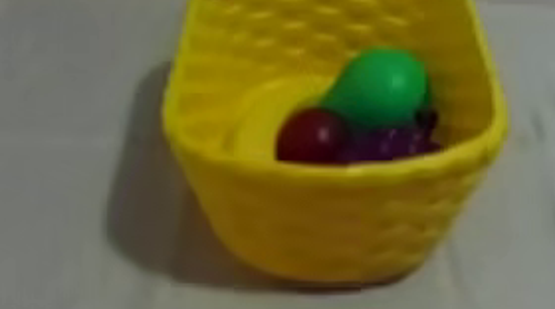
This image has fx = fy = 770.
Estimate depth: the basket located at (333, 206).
0.388 m
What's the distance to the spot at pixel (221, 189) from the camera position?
0.405 m
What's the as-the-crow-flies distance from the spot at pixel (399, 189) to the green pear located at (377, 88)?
0.130 m
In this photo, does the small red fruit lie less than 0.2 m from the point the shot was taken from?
nope
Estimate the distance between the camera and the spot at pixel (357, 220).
0.398 m
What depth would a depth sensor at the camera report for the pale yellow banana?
0.550 m
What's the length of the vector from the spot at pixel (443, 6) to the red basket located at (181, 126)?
I can't tell, because I don't see any red basket.
